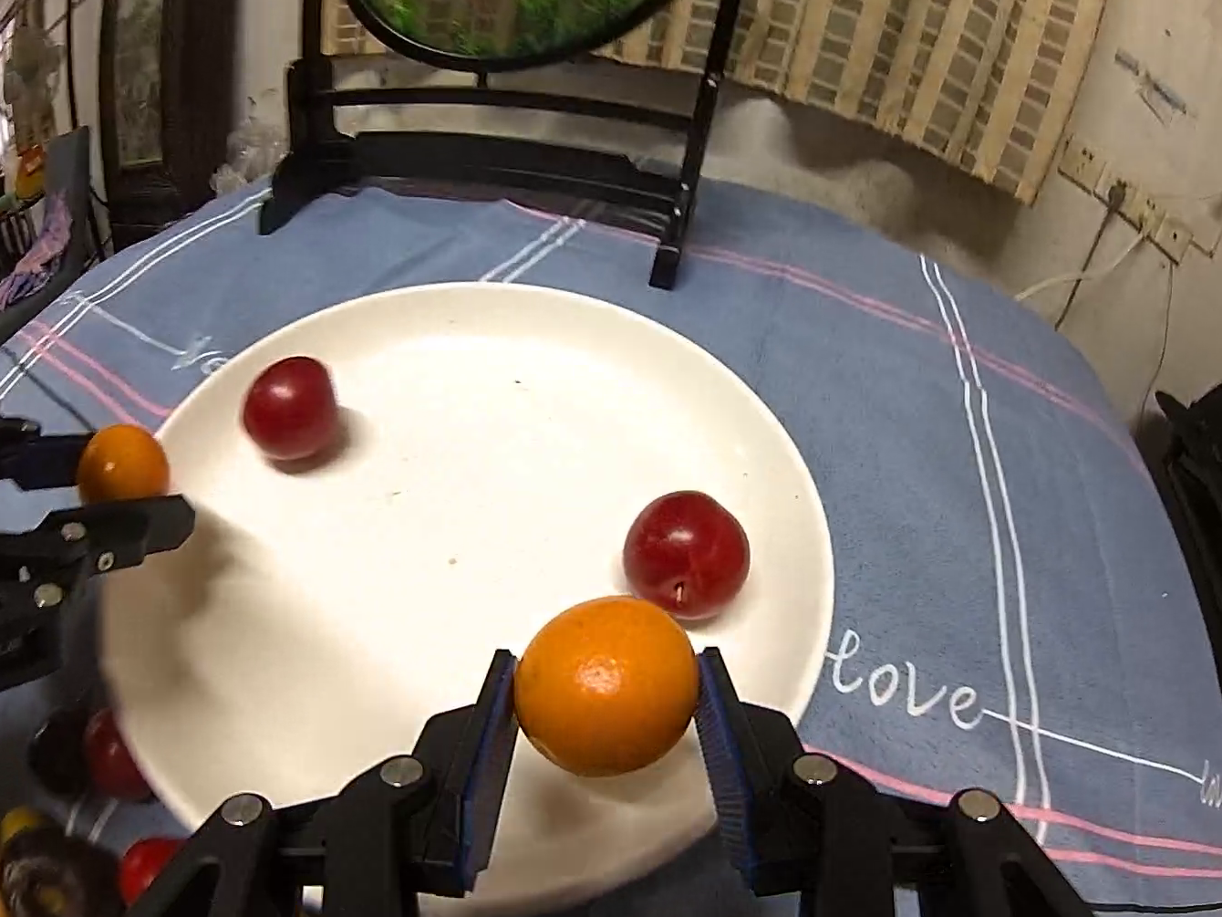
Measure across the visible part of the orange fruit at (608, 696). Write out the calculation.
True size ≈ 3.5 cm
Endpoints: (578, 604), (633, 769)
Size in pixels = √((633 - 578)² + (769 - 604)²) = 174 px
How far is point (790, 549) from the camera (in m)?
0.18
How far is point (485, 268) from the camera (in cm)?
33.1
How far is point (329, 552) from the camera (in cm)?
18.2
